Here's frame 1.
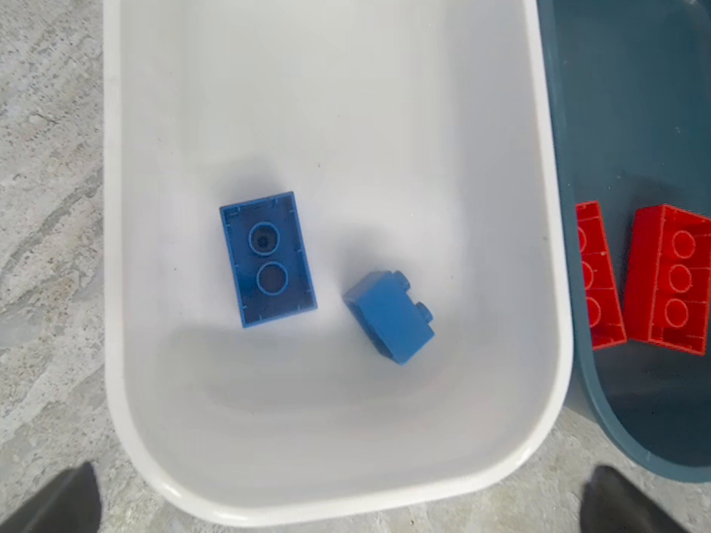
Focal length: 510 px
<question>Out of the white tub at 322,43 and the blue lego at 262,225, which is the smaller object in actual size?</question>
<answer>the blue lego</answer>
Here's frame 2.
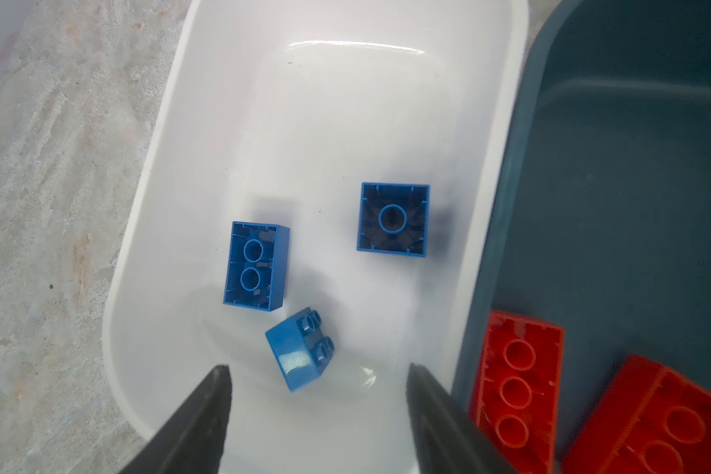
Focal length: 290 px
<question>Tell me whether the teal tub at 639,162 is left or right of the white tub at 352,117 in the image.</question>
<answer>right</answer>
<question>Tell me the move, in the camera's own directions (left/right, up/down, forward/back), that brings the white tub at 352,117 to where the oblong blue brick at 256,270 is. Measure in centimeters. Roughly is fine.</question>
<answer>left by 6 cm; down by 9 cm; back by 1 cm</answer>
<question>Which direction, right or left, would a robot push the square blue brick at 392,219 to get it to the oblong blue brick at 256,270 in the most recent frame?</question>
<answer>left</answer>
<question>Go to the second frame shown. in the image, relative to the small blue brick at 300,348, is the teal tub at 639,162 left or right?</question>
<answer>right</answer>
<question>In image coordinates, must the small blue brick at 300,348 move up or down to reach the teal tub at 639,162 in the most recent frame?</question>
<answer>up</answer>
